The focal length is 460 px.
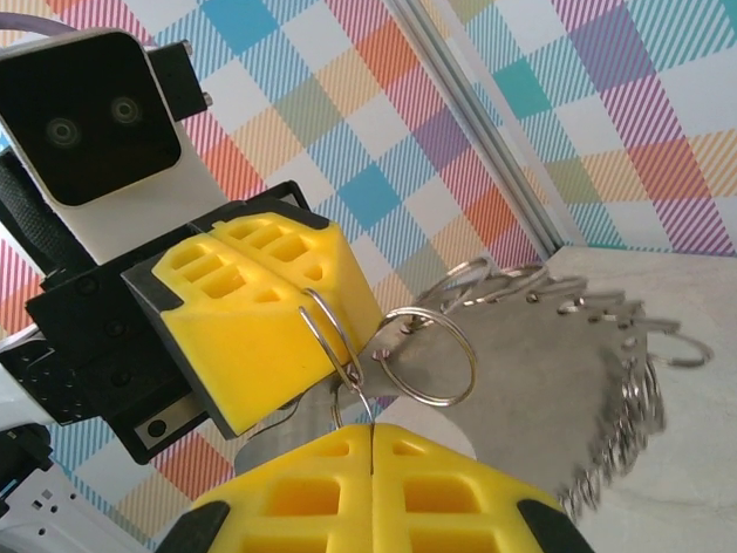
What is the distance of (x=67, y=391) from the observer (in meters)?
0.239

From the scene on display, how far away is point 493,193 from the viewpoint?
0.885 m

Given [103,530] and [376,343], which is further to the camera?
[103,530]

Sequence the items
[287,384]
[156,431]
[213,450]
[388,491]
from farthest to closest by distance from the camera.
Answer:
[213,450], [156,431], [287,384], [388,491]

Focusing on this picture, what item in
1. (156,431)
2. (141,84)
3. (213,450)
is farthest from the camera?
(213,450)

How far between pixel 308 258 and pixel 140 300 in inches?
1.85

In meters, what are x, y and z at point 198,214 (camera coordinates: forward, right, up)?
(0.164, -0.061, 0.022)

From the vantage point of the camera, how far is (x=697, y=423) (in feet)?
1.442

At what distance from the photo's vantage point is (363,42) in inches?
30.61

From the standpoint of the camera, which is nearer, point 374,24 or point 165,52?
point 165,52

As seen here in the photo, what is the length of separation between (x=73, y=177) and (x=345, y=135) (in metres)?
0.688

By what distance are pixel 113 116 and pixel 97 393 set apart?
0.084m

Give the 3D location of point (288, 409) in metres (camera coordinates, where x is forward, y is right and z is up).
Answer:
(0.116, -0.020, -0.034)

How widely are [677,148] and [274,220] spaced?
2.036 feet

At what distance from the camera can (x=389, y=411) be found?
778 millimetres

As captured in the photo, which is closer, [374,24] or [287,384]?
[287,384]

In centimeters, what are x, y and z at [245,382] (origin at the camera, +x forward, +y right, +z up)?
(10.2, -2.7, -2.4)

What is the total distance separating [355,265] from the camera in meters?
0.117

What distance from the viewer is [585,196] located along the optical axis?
76.8 cm

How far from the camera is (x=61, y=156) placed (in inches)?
5.00

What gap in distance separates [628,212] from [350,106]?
47.8cm

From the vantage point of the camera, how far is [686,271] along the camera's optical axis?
61.9 centimetres

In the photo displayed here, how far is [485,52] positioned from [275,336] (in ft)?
2.492
